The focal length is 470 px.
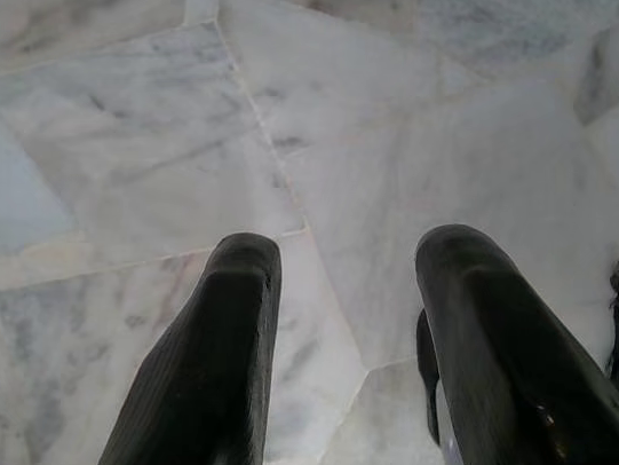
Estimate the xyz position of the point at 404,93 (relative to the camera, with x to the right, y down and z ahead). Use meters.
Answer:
(0.126, -0.185, 0.606)

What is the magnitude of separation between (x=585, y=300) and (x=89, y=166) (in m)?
0.711

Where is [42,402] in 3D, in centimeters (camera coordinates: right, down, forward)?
(-40.9, 26.0, 72.0)

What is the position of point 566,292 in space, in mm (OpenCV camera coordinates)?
(337, 79, 596)

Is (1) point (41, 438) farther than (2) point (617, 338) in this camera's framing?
Yes

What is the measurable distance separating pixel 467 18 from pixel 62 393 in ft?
2.592

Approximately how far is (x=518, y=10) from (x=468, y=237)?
605 mm

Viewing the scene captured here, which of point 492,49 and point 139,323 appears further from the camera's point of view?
point 139,323

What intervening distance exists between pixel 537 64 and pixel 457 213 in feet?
0.706

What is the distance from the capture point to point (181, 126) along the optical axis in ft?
2.151

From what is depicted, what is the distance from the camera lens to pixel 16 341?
2.362ft

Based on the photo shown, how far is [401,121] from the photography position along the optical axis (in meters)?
0.610

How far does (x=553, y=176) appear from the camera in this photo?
587mm

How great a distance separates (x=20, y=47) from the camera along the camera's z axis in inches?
26.87

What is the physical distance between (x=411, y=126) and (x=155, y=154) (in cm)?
36.1

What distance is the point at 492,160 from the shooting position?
59.7 centimetres

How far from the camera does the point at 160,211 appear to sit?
66.7 centimetres

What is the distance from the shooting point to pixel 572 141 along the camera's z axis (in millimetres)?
580

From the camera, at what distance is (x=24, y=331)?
717mm

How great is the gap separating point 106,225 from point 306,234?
0.966 ft
